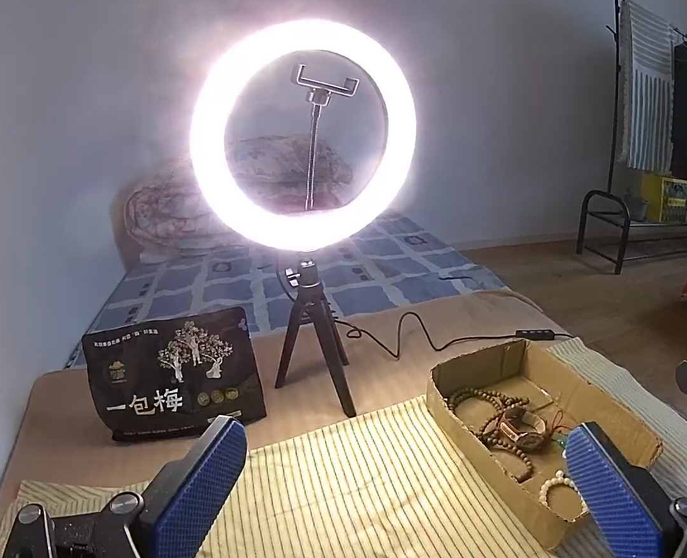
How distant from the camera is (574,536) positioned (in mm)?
267

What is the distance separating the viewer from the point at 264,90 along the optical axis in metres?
1.479

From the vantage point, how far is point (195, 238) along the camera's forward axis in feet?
3.856

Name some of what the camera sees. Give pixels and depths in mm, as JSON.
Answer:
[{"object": "black snack bag", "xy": [176, 378], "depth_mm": 453}, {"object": "tripod", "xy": [309, 279], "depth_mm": 474}]

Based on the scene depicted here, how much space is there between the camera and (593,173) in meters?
1.969

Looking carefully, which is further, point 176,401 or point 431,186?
point 431,186

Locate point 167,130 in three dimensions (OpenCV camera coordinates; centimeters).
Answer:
(-73.8, -61.5, 141.3)

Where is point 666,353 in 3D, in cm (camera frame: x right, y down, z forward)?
(110.2, 24.1, 98.5)

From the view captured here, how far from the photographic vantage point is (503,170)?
186.0cm

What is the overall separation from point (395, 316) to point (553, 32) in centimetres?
195.2

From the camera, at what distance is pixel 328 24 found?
34.3cm

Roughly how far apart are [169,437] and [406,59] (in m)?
1.698

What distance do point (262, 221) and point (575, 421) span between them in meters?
0.450

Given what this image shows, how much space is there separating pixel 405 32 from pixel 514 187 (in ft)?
3.264

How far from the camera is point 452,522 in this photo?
316 millimetres

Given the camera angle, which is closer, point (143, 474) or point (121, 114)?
point (143, 474)

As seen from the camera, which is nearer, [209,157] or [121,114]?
[209,157]

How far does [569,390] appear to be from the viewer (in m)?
0.424
